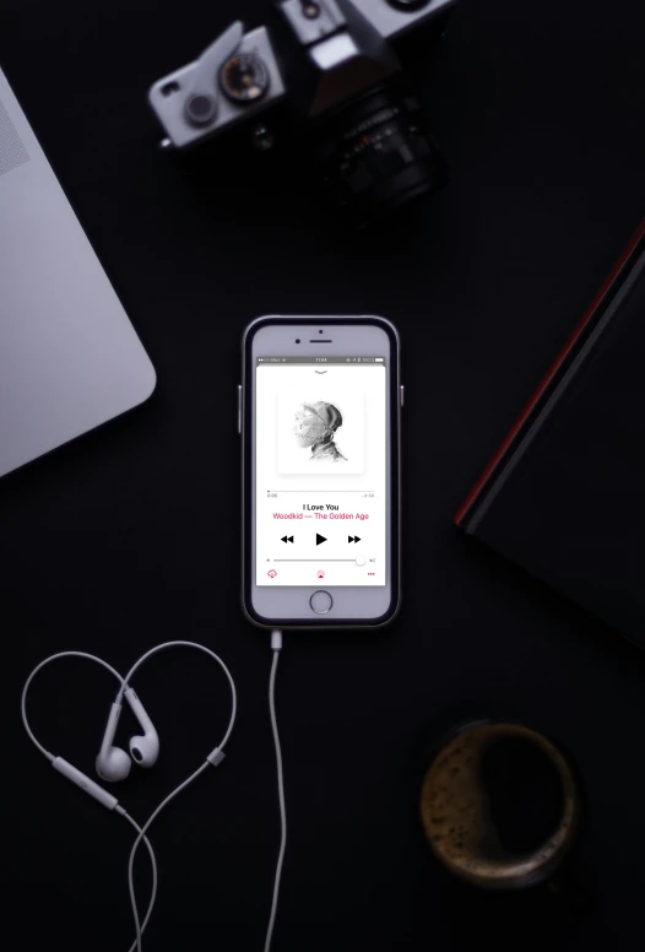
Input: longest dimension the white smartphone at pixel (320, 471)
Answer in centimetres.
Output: roughly 14.1 cm
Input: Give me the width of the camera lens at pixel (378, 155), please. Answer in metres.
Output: roughly 0.059 m
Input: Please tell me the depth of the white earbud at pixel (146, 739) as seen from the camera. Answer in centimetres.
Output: roughly 59.5 cm
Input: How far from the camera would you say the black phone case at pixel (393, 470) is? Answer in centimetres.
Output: roughly 60.8 cm
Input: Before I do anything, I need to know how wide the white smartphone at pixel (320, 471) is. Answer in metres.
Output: roughly 0.071 m
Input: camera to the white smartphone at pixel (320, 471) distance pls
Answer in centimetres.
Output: roughly 60.9 cm
